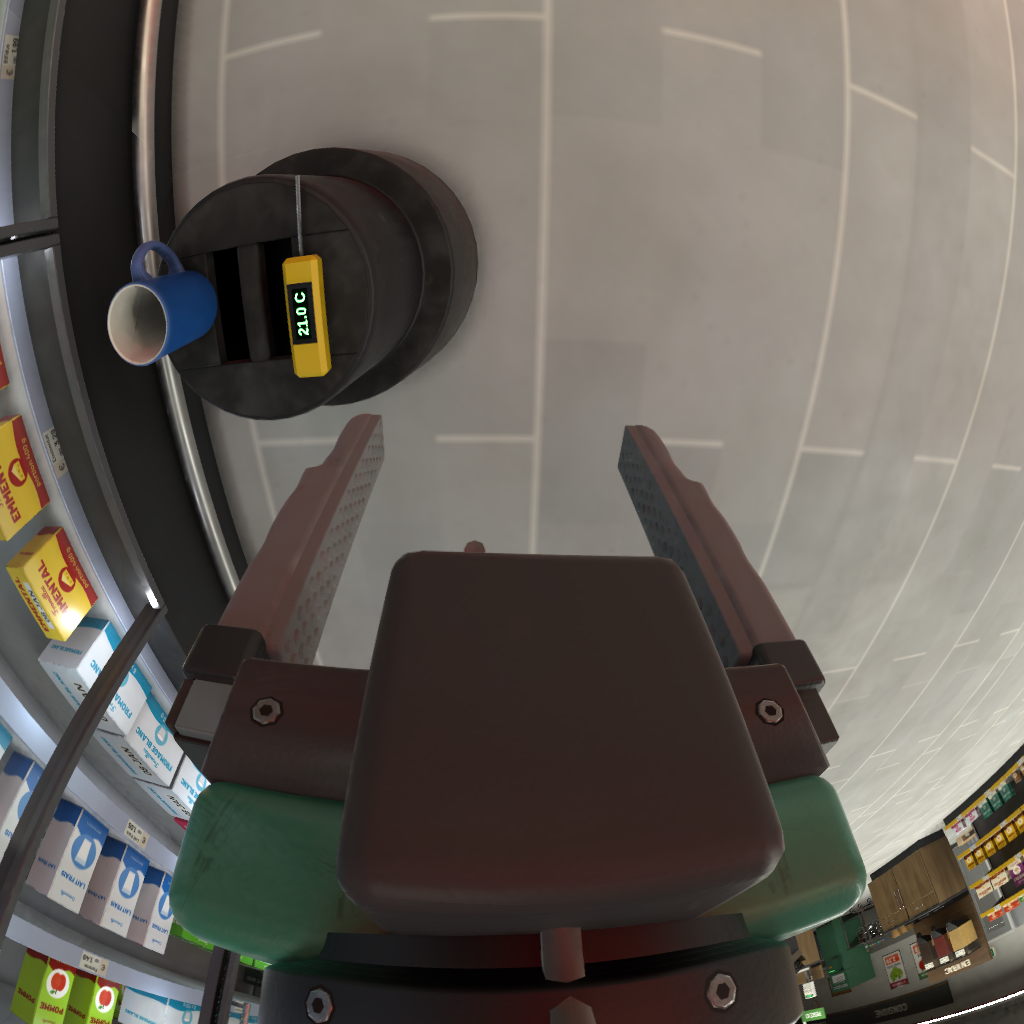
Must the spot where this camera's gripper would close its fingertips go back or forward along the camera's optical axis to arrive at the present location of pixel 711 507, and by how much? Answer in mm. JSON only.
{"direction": "back", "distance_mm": 44}

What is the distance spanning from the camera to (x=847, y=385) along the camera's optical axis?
876 mm

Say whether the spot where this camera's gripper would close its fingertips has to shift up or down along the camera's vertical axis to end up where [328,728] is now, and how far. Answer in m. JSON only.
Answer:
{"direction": "down", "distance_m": 0.051}

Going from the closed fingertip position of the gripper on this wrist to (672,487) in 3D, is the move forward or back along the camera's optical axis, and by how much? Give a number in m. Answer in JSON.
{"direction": "back", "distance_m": 0.038}

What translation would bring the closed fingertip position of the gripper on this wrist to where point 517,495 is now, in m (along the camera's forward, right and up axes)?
(0.845, 0.014, 0.009)

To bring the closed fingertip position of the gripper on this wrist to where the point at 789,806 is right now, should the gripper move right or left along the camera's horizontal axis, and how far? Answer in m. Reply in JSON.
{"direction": "right", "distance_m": 0.036}

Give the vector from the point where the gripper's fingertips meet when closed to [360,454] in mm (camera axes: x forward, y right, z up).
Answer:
(-32, -40, -8)

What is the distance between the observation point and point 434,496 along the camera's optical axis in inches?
39.77

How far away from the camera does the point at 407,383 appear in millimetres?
883

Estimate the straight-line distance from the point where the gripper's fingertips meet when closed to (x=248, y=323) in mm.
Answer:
416

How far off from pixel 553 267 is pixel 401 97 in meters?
0.402

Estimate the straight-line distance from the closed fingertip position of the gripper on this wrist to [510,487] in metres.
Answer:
0.835

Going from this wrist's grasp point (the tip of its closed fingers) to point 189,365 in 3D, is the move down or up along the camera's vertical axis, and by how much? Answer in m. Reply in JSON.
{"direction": "up", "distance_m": 0.137}

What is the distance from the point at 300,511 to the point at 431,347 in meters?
0.598

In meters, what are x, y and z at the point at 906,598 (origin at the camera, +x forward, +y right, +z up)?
(1.222, 1.248, -0.274)

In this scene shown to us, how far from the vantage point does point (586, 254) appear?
0.764 metres

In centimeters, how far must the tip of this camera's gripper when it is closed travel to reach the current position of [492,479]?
82.6

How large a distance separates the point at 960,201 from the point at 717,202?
25.58 inches

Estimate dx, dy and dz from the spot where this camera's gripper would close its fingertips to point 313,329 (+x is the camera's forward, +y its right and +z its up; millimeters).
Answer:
(257, -184, 148)

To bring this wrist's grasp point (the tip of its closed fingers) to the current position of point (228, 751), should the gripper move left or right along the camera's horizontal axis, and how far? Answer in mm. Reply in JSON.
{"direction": "left", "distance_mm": 32}
